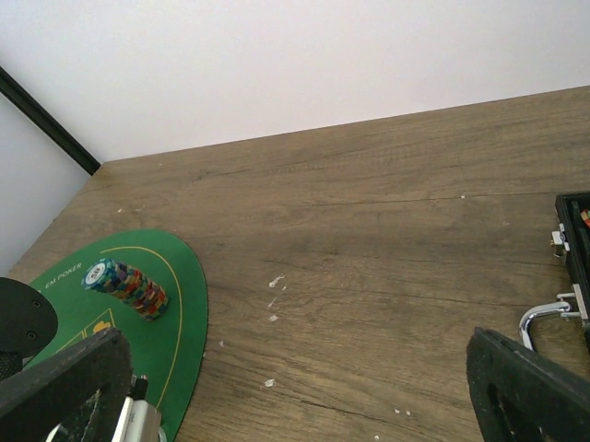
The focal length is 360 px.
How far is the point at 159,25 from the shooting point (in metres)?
0.54

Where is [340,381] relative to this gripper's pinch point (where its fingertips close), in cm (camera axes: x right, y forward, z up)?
(4.0, 21.5, -10.5)

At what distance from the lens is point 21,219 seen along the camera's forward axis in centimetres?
78.1

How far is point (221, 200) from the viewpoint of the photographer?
56.5cm

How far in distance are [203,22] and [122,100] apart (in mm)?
279

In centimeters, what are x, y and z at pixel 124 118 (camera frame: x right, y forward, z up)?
(-34.6, 73.3, 21.1)

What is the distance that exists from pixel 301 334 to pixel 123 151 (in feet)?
2.23

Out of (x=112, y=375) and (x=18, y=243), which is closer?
(x=112, y=375)

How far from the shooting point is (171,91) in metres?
0.64

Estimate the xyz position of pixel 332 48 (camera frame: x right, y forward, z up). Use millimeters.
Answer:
(53, 481, 232)

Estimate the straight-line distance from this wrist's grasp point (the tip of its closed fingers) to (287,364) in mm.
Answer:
267

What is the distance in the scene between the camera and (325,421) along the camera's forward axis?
0.29 m

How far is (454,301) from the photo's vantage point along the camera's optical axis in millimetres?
316

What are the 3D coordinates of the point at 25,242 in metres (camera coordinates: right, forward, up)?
(-0.591, 0.785, -0.048)

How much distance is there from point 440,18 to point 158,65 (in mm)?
438

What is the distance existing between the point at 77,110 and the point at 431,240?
2.522ft

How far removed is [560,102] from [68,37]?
2.446ft

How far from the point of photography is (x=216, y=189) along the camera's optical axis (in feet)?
1.94

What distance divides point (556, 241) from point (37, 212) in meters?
0.95

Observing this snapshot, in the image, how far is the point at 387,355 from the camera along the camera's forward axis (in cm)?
30.9

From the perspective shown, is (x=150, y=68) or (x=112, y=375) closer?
(x=112, y=375)

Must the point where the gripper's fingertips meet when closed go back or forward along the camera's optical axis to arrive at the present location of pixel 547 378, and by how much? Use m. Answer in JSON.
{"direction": "back", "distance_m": 0.029}

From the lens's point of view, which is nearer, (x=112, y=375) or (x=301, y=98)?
(x=112, y=375)

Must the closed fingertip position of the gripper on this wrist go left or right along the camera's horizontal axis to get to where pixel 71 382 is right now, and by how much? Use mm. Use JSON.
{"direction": "left", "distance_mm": 46}

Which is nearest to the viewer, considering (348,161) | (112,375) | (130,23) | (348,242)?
(112,375)

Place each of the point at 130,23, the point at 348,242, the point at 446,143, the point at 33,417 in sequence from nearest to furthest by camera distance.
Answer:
1. the point at 33,417
2. the point at 348,242
3. the point at 446,143
4. the point at 130,23

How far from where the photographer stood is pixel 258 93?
1.897ft
